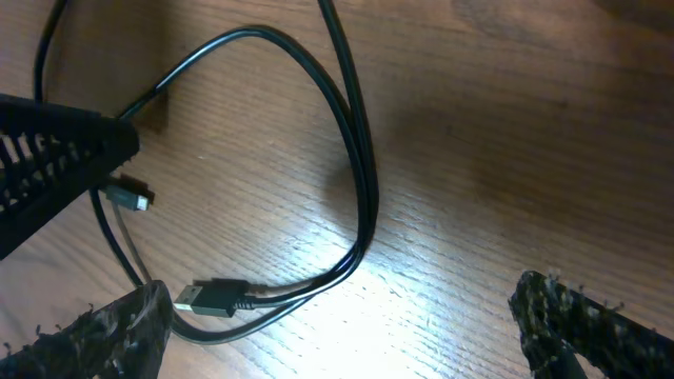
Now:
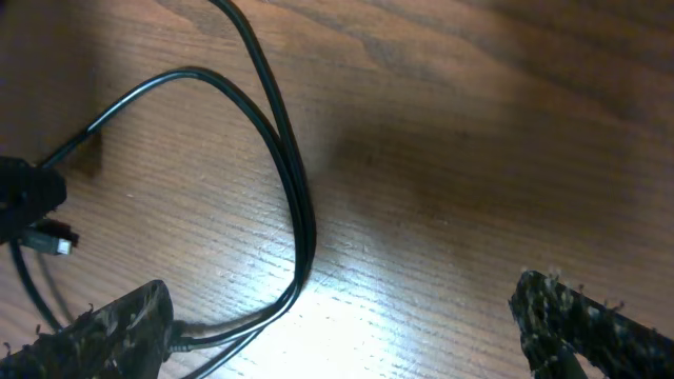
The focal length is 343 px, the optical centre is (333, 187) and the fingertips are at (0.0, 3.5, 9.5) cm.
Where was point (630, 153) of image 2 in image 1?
out of view
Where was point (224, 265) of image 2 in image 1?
[289, 231]
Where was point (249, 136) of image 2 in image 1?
[319, 101]
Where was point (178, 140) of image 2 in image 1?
[248, 104]
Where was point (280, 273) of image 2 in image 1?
[345, 243]
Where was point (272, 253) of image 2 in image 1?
[337, 222]
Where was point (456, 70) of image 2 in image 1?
[561, 27]
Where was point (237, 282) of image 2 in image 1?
[301, 249]
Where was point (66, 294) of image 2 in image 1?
[142, 246]
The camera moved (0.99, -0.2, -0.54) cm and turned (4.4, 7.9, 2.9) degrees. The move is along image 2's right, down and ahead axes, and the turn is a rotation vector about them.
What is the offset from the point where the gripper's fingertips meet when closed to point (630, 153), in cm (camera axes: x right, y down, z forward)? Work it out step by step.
In image 1: out of view, so can't triangulate
Estimated depth ≈ 12.4 cm
Right of the camera ≈ 10.9 cm
Down from the camera ≈ -1.3 cm
From the fingertips = (right, down, depth) - fingertips = (10.9, -1.3, 12.4) - (0.0, 3.5, 9.5) = (10.9, -4.8, 2.9) cm
Between the fingers? no
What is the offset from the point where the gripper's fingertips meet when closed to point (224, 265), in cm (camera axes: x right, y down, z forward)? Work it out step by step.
In image 1: (289, 231)
Lens distortion: small
Corrected for the turn = (289, 231) rotated by (-4.4, -7.9, -2.9) degrees = (242, 263)
Parallax in x = 242 - 224 = 18 px
Pixels from centre = 242 - 333 = -91 px
Depth = (focal length * move right - pixels from centre * move ahead) / parallax = (343 * 0.99 - (-91) * (-0.54)) / 18 = (339.57 - 49.14) / 18 = 290.43 / 18 = 16.1 cm
Right of the camera = (x - centre x) * depth / focal length = (224 - 333) * 16.1 / 343 = -5.1 cm
Down from the camera = (y - centre y) * depth / focal length = (265 - 187) * 16.1 / 343 = 3.7 cm
From the fingertips = (right, down, depth) - fingertips = (-5.1, 3.7, 16.1) - (0.0, 3.5, 9.5) = (-5.1, 0.2, 6.6) cm
Between the fingers? no
